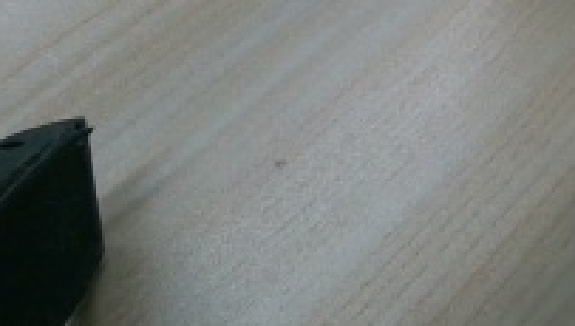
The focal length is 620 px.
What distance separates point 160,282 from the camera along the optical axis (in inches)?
3.94

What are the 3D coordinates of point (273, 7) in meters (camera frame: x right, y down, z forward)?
(-0.003, -0.030, 0.117)

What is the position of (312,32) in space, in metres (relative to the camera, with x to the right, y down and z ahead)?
(0.005, -0.025, 0.114)

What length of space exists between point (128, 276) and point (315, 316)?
3.0 centimetres

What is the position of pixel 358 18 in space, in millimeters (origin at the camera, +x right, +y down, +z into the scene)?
(14, -28, 115)

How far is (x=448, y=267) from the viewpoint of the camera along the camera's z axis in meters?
0.097

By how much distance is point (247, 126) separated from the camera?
0.108m

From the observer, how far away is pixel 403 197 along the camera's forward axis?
0.102 meters

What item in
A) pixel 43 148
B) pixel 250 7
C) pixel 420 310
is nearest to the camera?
pixel 43 148

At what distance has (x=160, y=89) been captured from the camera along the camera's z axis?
4.42 inches

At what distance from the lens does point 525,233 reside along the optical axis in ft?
0.321

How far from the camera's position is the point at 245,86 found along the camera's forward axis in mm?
111

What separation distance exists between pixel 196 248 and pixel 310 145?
0.025m

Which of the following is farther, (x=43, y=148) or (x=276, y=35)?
(x=276, y=35)

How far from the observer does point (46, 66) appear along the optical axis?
0.379 feet

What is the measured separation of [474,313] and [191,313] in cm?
4.3

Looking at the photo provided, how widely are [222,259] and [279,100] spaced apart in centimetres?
2.9

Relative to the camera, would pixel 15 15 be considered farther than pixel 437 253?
Yes

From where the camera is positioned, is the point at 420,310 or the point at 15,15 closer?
the point at 420,310

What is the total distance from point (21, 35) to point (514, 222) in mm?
95

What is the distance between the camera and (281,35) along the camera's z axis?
11.4 cm

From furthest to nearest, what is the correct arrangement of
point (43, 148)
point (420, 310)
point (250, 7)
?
point (250, 7) → point (420, 310) → point (43, 148)

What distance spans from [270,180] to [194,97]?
0.021 metres
